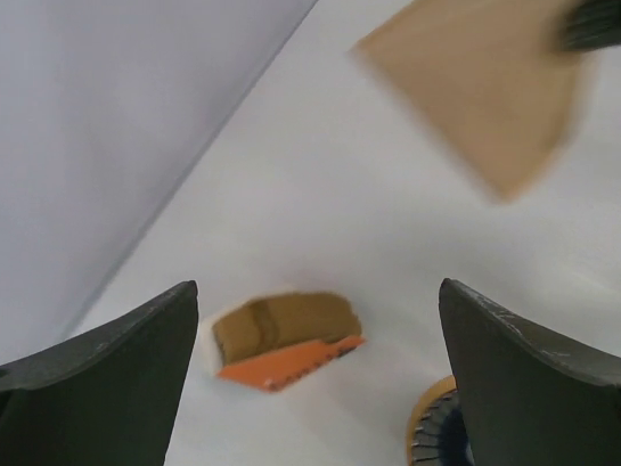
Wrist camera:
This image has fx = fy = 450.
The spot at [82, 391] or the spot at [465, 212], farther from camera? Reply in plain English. Of the spot at [82, 391] and the spot at [465, 212], the camera is farther from the spot at [465, 212].
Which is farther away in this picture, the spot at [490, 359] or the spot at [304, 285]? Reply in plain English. From the camera's viewpoint, the farther of the spot at [490, 359] and the spot at [304, 285] is the spot at [304, 285].
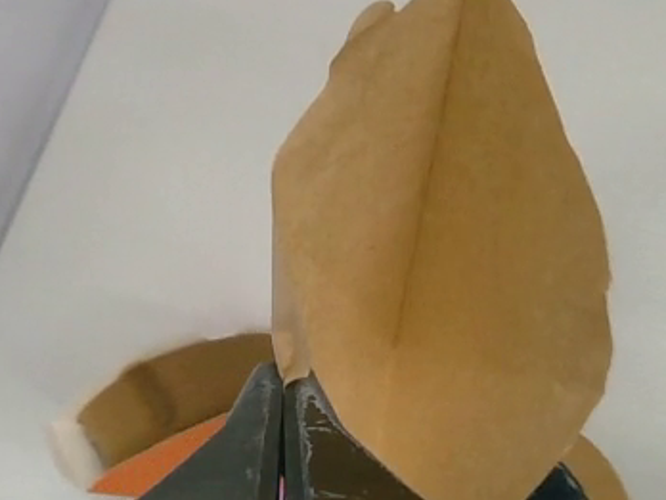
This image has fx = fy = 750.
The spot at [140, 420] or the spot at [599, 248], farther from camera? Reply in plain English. Of the spot at [140, 420] and the spot at [599, 248], the camera is farther from the spot at [140, 420].
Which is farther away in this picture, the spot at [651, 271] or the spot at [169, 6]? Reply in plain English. From the camera's viewpoint, the farther of the spot at [651, 271] and the spot at [169, 6] is the spot at [169, 6].
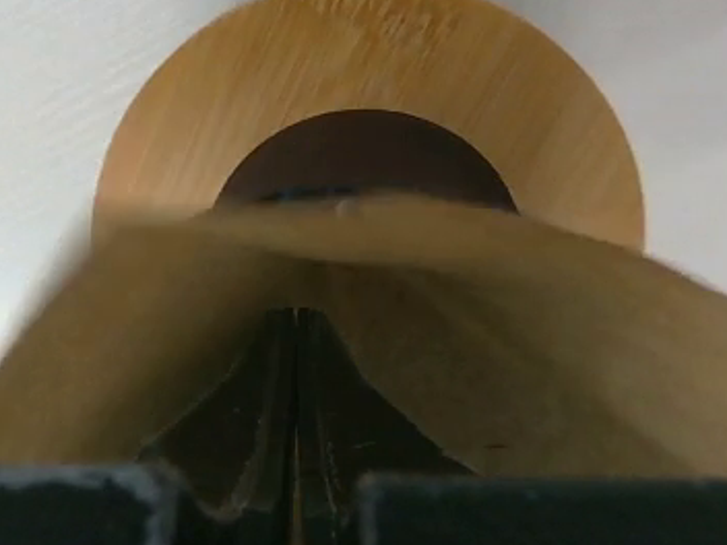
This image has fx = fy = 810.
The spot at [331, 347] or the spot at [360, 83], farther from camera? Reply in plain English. Of the spot at [331, 347] and the spot at [360, 83], the camera is farther from the spot at [360, 83].
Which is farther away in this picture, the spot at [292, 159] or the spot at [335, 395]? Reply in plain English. From the camera's viewpoint, the farther of the spot at [292, 159] and the spot at [335, 395] is the spot at [292, 159].
